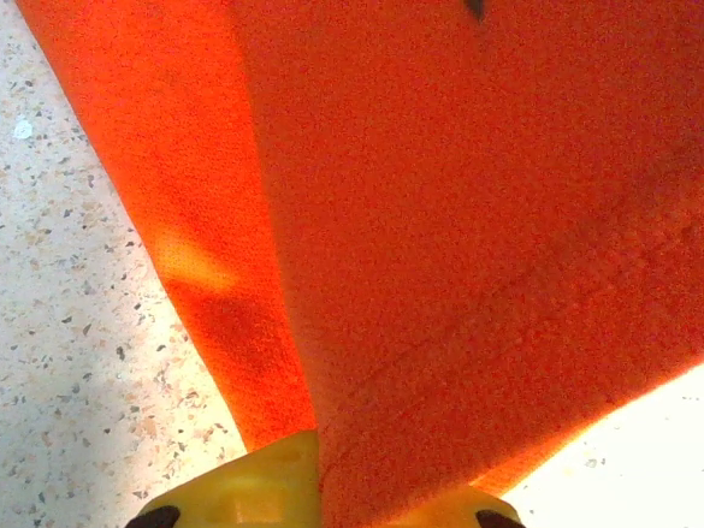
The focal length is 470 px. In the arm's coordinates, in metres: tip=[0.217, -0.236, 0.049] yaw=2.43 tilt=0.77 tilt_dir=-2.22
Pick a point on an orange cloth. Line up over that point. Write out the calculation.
Orange cloth: pixel (483, 189)
Where the gripper would land: (333, 451)
Offset right in the image ~ 0.029 m
Offset up in the image ~ 0.046 m
Image right, in the arm's axes = (cos(yaw), sin(yaw)) = (cos(2.43), sin(2.43)) = (-0.757, 0.653)
Image up, in the arm's axes = (-sin(yaw), cos(yaw)) = (-0.653, -0.757)
Move = offset right * image right + offset up * image up = 0.029 * (-0.757, 0.653) + 0.046 * (-0.653, -0.757) = (-0.052, -0.016) m
New position = tip + move = (0.217, -0.236) + (-0.052, -0.016) = (0.165, -0.252) m
Length of the move = sqrt((-0.052)**2 + (-0.016)**2) = 0.054 m
Lined up before moving (within 0.02 m)? 0.054 >= 0.02, so no
